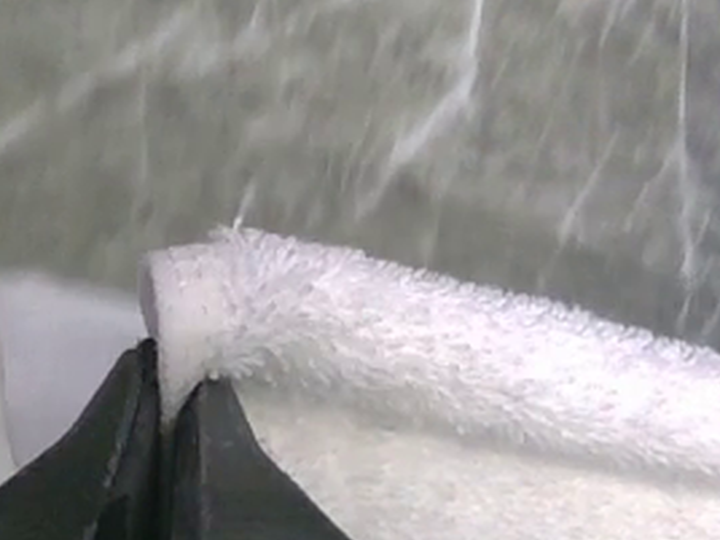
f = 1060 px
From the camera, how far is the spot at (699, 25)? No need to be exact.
18 in
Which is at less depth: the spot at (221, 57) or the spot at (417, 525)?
the spot at (417, 525)
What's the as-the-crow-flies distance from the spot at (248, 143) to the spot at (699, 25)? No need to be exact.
9 in
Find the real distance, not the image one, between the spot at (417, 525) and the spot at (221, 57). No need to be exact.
8 in
